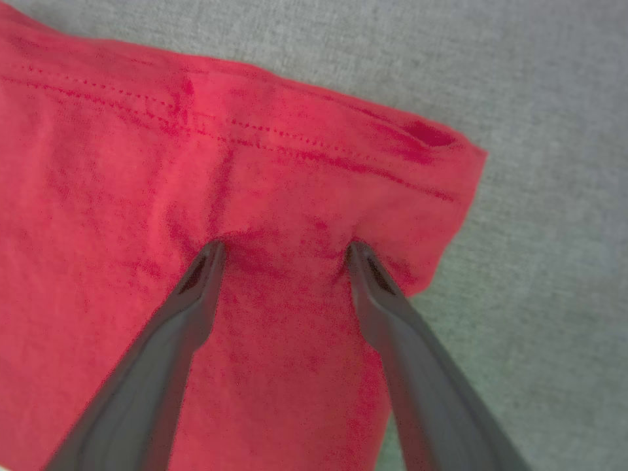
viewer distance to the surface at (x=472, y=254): 11.1 cm
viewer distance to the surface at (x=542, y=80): 10.6 cm
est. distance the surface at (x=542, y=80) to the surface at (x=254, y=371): 13.1 cm
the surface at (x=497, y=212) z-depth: 11.0 cm
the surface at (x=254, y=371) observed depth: 10.4 cm
